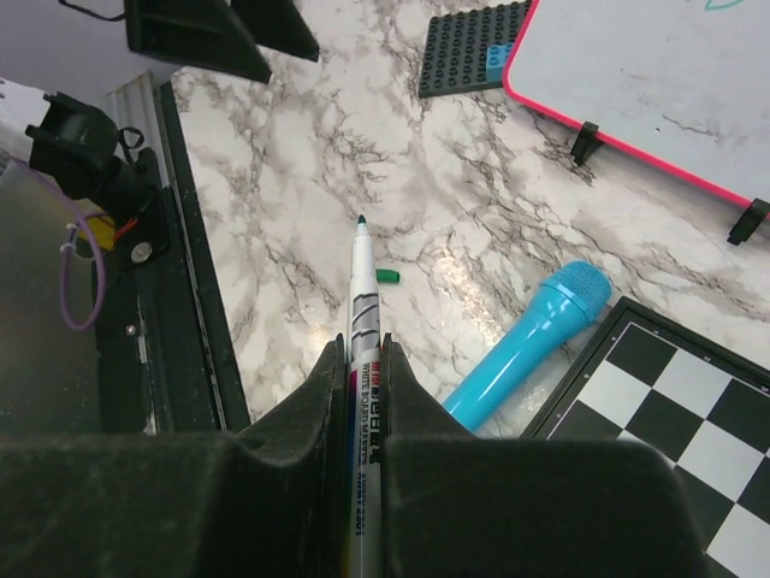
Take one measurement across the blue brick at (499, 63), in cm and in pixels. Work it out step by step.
Real size ≈ 3.8 cm
Opposite edges: (499, 45), (499, 81)
Size in the image = 81 - 45 = 36 px
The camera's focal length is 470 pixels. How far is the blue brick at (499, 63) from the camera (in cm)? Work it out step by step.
Depth = focal length × real size / size in the image = 470 × 3.8 / 36 = 49.6 cm
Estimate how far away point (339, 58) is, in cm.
63.0
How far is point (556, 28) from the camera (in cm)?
43.0
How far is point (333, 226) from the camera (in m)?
0.50
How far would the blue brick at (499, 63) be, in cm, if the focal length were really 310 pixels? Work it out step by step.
Depth = focal length × real size / size in the image = 310 × 3.8 / 36 = 32.7 cm
